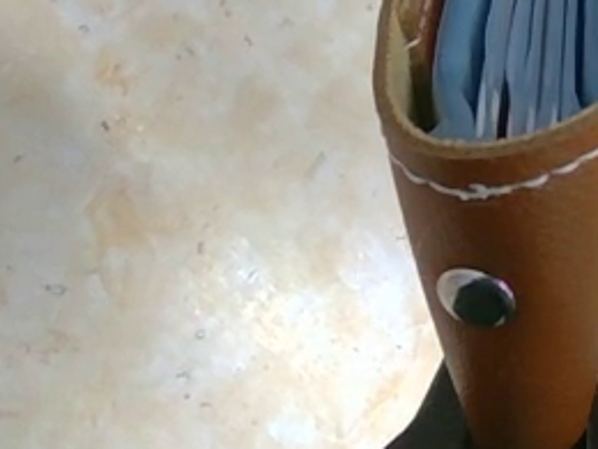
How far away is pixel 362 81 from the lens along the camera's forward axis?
388 millimetres

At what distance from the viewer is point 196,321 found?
13.54 inches

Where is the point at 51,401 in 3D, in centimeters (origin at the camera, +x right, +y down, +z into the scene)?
(-7.0, 5.3, 32.1)

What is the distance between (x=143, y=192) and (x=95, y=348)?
5.2 cm

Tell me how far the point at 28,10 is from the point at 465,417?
0.27 metres

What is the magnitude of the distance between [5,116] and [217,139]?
2.58 inches

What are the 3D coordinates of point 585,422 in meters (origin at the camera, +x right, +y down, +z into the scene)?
(0.029, 0.021, 0.099)

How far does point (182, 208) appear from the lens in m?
0.35

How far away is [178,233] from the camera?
0.35m

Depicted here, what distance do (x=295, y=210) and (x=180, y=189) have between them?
4.1 centimetres

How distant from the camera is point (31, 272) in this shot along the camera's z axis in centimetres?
32.4

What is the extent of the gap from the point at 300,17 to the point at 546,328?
0.31 metres

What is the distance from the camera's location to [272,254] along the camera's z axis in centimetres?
36.0

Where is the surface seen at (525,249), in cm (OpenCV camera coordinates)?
(1.8, 0.2, 7.9)

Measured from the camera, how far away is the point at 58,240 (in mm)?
329

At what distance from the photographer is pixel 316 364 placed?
0.36 metres

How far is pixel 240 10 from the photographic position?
369 millimetres
